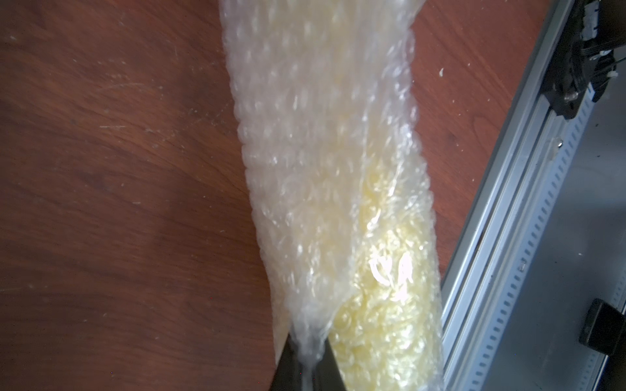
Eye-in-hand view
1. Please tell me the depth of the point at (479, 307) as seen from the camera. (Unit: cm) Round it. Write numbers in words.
Twenty-five centimetres
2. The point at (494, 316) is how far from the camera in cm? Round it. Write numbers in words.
Twenty-six centimetres
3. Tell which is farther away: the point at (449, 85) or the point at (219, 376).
The point at (449, 85)
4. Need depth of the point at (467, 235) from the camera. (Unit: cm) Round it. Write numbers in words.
Twenty-four centimetres
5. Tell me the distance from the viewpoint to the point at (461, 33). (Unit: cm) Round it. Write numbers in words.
Nineteen centimetres
